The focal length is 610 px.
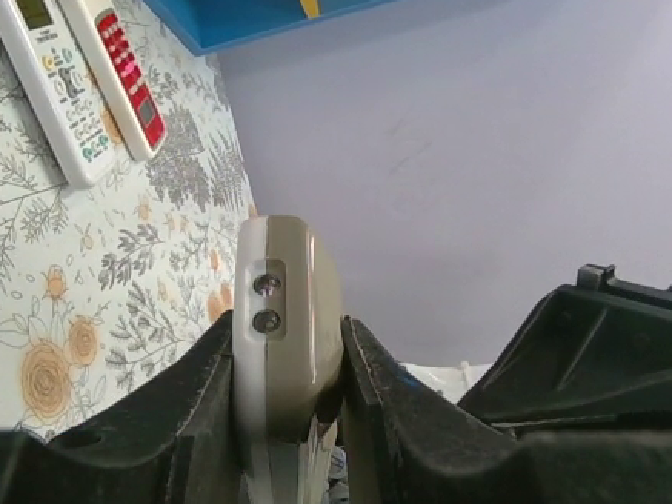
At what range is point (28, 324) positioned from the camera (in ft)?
0.972

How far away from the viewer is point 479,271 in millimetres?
812

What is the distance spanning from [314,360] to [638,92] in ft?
2.504

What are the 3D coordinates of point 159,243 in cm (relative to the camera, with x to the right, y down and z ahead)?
(-13.9, -0.7, 46.7)

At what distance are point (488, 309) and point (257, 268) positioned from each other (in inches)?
29.21

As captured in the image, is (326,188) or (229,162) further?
(326,188)

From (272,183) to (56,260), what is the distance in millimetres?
497

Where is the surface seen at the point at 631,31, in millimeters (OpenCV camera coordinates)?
(348, -260, 729)

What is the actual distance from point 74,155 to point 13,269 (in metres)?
0.077

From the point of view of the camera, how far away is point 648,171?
0.763 m

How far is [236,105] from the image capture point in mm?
795

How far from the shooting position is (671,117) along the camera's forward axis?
0.746 meters

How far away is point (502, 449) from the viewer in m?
0.069

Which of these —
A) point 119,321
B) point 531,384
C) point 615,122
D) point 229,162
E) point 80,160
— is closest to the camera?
point 531,384

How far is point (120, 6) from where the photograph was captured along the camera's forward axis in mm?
483

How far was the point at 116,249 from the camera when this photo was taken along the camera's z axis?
0.398 metres

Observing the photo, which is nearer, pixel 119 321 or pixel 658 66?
pixel 119 321

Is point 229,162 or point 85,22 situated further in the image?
point 229,162

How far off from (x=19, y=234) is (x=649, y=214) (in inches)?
28.73

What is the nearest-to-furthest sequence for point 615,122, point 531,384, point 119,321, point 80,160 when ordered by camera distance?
point 531,384 → point 80,160 → point 119,321 → point 615,122

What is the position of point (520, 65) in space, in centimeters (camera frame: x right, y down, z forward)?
(22.5, -22.8, 75.0)

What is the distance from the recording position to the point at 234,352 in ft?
0.364

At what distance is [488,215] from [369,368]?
718 mm
